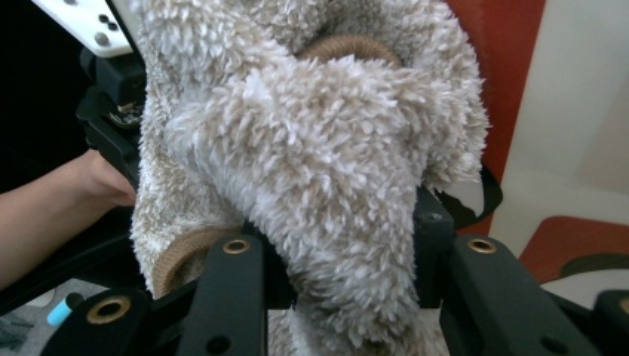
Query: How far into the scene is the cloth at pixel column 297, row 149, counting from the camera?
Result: Approx. 73 mm
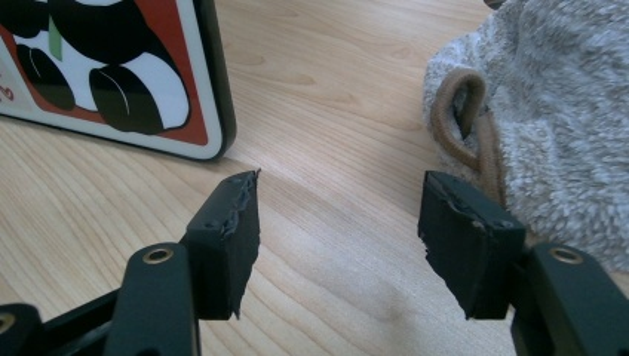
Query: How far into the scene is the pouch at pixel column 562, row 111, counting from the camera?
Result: Approx. 115 mm
